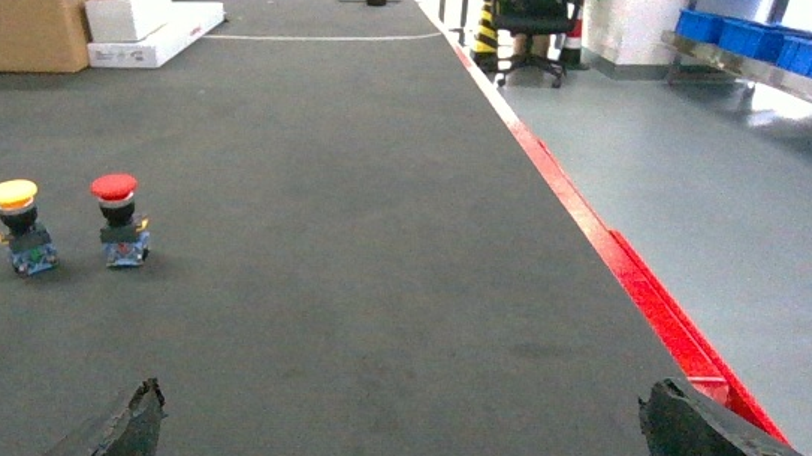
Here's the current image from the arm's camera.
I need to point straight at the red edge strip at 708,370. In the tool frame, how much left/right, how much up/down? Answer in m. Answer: 0.254 metres right and 0.218 metres down
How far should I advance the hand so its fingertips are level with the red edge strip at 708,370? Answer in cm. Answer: 26.7 centimetres
